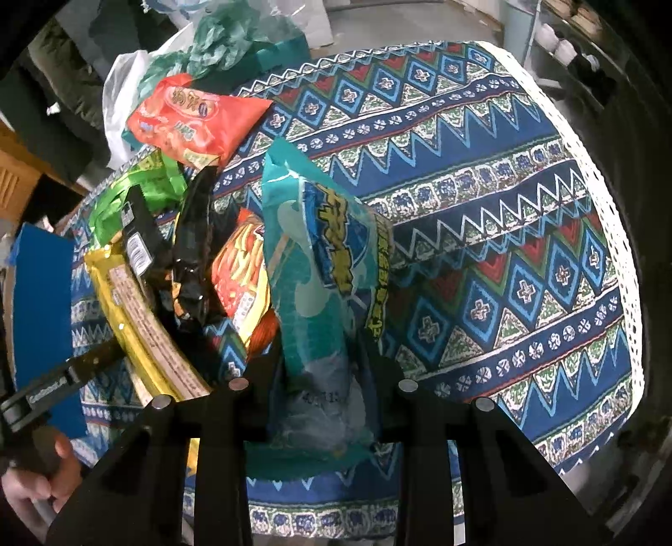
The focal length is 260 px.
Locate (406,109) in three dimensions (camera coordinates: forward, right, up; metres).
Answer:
(0.179, 0.068, 0.137)

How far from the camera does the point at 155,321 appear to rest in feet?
0.478

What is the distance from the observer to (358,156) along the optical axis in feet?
0.613

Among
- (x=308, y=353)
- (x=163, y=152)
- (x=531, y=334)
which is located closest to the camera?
(x=308, y=353)

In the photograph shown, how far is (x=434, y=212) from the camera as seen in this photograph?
0.532 feet

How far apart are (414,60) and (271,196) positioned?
0.215 metres

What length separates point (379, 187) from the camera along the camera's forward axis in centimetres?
17.8

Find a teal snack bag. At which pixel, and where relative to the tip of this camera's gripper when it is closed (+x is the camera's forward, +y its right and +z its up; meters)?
[319,269], offset (-0.034, -0.003, 0.037)

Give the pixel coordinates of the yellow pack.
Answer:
(139,319)

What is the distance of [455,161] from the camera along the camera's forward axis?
0.529 feet

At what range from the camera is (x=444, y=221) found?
158 mm

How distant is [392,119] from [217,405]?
0.221 m

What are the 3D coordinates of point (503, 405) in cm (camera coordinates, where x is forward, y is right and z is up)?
(12.0, 11.3, -8.5)

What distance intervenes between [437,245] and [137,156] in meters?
0.340

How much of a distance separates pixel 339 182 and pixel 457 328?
13.2cm

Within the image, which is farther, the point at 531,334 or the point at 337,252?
the point at 531,334

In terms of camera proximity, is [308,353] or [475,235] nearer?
[308,353]

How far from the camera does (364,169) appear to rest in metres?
0.184

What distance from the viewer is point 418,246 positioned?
0.161 metres

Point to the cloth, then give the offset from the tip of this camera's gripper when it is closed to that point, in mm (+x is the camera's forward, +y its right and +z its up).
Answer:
(483, 189), offset (24, 111, 95)
